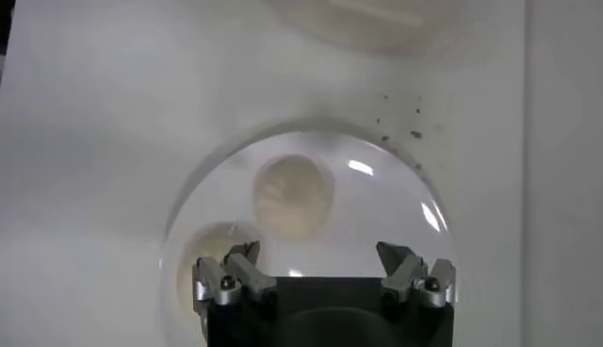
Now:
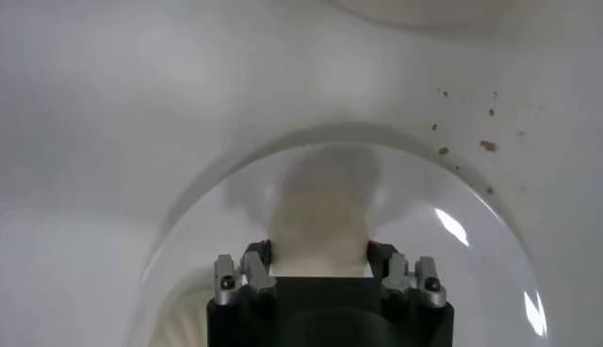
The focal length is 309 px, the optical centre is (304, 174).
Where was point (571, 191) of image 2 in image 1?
[474, 167]
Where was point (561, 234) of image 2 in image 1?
[468, 197]
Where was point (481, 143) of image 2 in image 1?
[411, 133]
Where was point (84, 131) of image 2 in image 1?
[114, 123]
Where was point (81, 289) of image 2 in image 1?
[113, 245]
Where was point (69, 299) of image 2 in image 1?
[104, 253]
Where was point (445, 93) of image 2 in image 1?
[385, 97]
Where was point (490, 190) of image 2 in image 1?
[418, 166]
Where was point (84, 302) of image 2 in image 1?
[116, 255]
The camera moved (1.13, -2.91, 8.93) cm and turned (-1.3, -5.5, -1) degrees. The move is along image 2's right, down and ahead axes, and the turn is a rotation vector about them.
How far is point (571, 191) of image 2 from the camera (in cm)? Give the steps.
In image 1: (474, 167)
Lens distortion: small
With the camera's turn undone = (474, 167) rotated by (1.3, 5.5, 1) degrees = (515, 163)
Disparity in x = 515 - 571 = -56 px
Pixels from centre = 515 - 304 = 211 px
Depth = (focal length * move right - pixels from centre * move ahead) / disparity = (309 * 1.13 - 211 * 8.93) / (-56) = (349.17 - 1884.23) / (-56) = -1535.06 / (-56) = 27.4 cm
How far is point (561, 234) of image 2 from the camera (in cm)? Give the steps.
In image 1: (468, 197)
Lens distortion: small
With the camera's turn undone = (468, 197) rotated by (1.3, 5.5, 1) degrees = (507, 194)
Disparity in x = 507 - 561 = -54 px
Pixels from centre = 507 - 304 = 203 px
Depth = (focal length * move right - pixels from centre * move ahead) / disparity = (309 * 1.13 - 203 * 8.93) / (-54) = (349.17 - 1812.79) / (-54) = -1463.62 / (-54) = 27.1 cm
